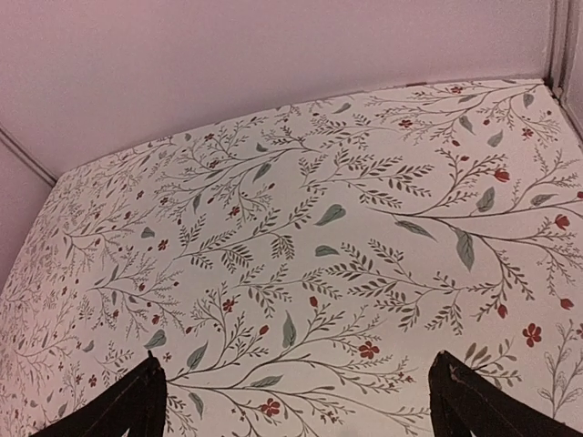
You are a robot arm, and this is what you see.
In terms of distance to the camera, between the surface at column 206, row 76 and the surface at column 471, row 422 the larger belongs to the surface at column 206, row 76.
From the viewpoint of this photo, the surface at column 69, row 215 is 55.0 cm away.
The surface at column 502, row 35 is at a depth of 28.9 cm.
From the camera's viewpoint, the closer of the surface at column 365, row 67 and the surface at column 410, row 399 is the surface at column 410, row 399.
